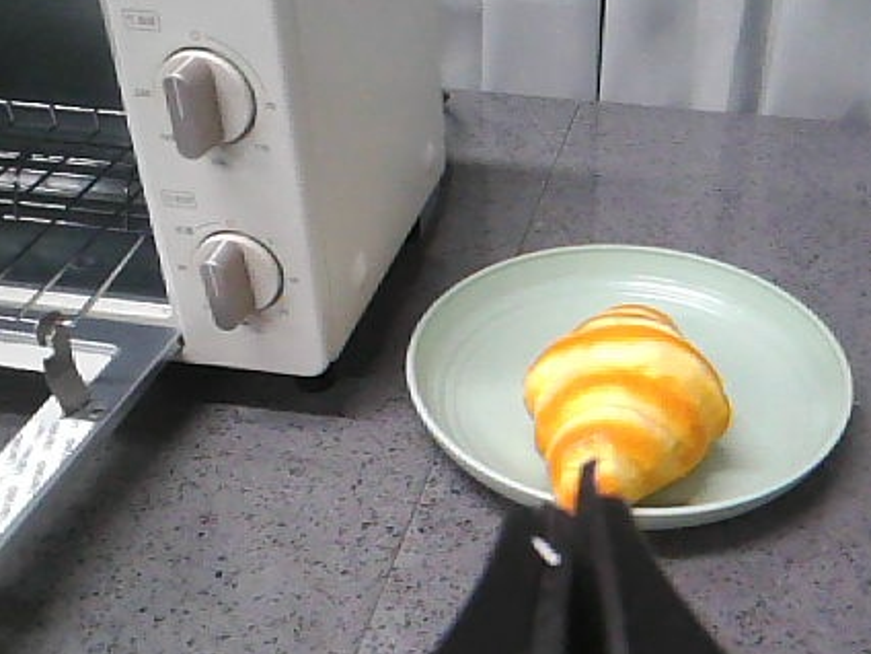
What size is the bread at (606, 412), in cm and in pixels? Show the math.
Actual span ≈ 7.4 cm
Endpoints: (539, 447), (708, 362)
Span in pixels = sqrt((708 - 539)^2 + (447 - 362)^2) = 189 px
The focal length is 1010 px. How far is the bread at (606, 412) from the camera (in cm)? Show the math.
Distance = focal length * actual span / span in pixels = 1010 * 7.4 / 189 = 39.5 cm
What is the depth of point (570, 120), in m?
0.734
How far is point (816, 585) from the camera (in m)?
0.380
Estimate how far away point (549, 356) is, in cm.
40.5
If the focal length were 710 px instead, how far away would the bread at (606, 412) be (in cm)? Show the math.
Distance = focal length * actual span / span in pixels = 710 * 7.4 / 189 = 27.8 cm
